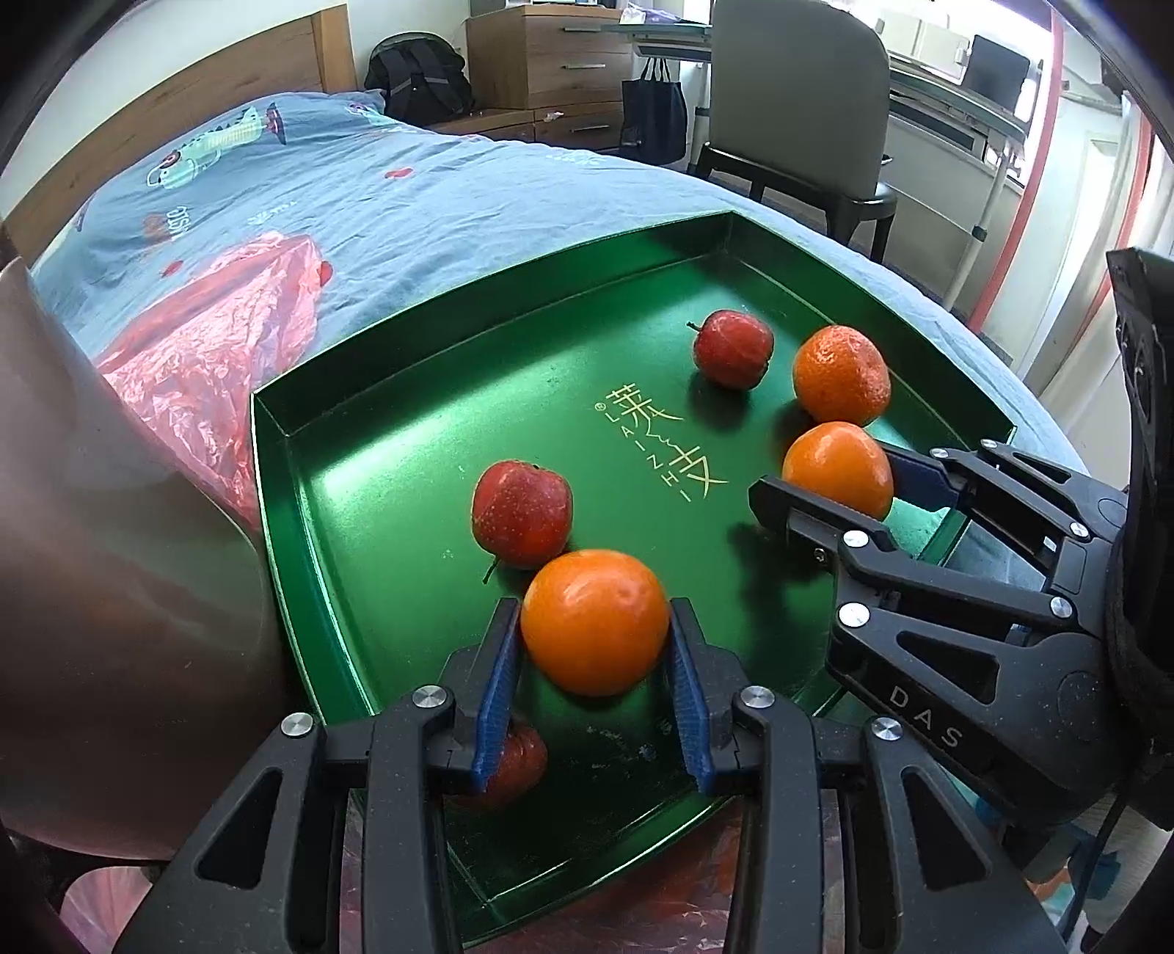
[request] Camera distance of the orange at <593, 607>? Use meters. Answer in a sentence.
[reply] From the lens, the orange at <593, 607> is about 0.095 m away.
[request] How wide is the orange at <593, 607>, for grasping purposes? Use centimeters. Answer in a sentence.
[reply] The physical width of the orange at <593, 607> comes out to 3.4 cm.
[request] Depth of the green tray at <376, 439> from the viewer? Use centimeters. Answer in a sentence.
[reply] The z-distance from the camera to the green tray at <376, 439> is 18.1 cm.
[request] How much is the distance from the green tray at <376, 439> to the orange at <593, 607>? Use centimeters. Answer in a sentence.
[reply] Measured in 3D, the distance from the green tray at <376, 439> to the orange at <593, 607> is 13.6 cm.
